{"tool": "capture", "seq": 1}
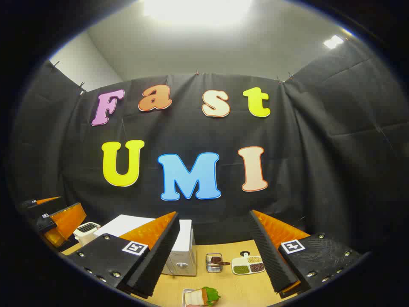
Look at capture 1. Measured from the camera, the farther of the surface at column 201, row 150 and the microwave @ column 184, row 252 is the surface at column 201, row 150.
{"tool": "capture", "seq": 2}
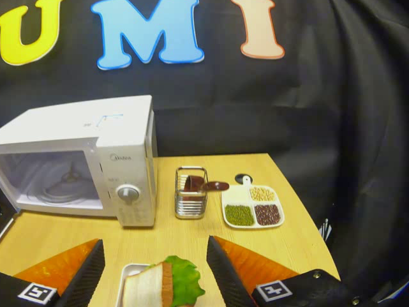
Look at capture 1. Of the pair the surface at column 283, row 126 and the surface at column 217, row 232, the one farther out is the surface at column 283, row 126.
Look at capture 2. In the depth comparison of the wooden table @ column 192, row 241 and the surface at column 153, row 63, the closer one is the wooden table @ column 192, row 241.
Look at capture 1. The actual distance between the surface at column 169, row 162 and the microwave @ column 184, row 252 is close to 0.543 m.
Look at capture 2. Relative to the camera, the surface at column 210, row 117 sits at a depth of 0.702 m.
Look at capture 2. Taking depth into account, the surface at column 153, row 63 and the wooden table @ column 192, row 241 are 0.586 m apart.
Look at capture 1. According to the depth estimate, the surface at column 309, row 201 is 0.614 m from the camera.
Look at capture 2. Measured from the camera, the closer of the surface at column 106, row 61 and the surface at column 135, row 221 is the surface at column 135, row 221.
